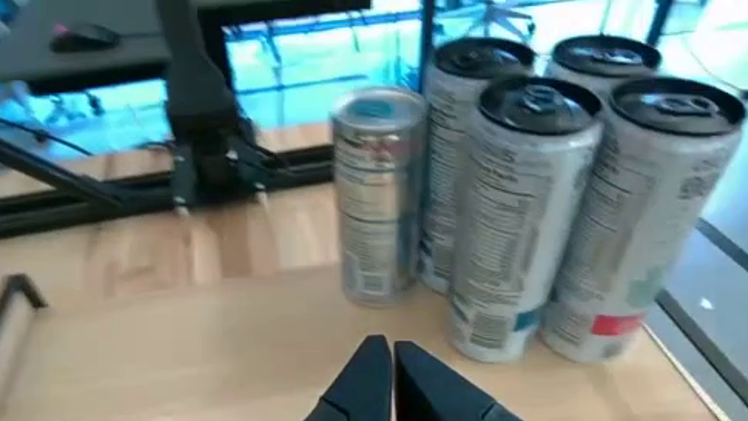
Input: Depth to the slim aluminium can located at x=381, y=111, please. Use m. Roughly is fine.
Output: 0.26 meters
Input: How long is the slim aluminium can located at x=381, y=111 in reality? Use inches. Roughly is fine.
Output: 5 inches
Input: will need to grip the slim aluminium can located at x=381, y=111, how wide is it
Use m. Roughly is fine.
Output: 0.05 meters
